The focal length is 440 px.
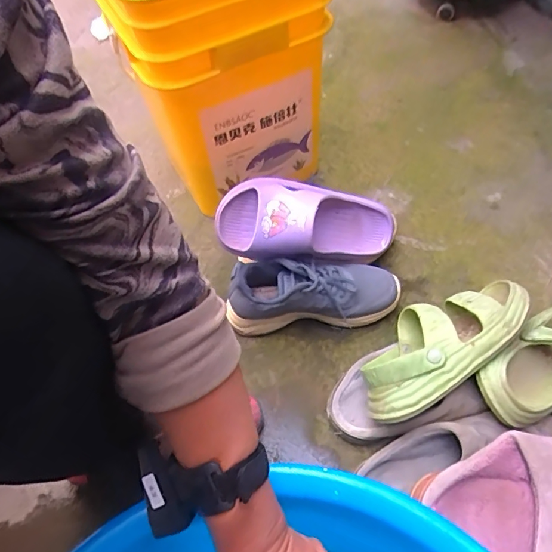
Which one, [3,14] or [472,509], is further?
[472,509]

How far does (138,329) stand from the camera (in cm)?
27.9

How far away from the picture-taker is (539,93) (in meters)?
0.888

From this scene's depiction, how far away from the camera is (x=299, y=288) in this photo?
1.825 feet

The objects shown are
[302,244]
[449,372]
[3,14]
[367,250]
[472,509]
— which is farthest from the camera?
[367,250]

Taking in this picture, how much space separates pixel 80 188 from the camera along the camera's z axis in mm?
216

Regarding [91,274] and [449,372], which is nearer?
[91,274]

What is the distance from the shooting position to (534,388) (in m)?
0.511

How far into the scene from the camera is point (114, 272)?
0.248 meters

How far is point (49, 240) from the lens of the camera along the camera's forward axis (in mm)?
221

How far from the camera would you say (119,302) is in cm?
25.7

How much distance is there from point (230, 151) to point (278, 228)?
0.591ft

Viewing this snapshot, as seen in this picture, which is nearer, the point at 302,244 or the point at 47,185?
the point at 47,185

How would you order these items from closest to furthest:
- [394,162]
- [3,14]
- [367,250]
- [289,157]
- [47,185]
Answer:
[3,14] < [47,185] < [367,250] < [289,157] < [394,162]

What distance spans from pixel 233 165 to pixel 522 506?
22.03 inches

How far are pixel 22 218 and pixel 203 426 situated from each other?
0.171 m

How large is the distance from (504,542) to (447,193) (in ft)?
1.721

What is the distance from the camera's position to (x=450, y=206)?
74.4 cm

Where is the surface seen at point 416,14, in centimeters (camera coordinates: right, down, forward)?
(33.3, -62.1, 103.7)

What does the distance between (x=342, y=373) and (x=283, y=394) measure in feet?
0.280

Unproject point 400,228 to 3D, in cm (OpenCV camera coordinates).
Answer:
(20.6, -8.0, 73.4)

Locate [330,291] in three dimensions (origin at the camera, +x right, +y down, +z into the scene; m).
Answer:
(0.072, 0.020, 0.590)

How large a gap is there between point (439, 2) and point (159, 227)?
1118 mm
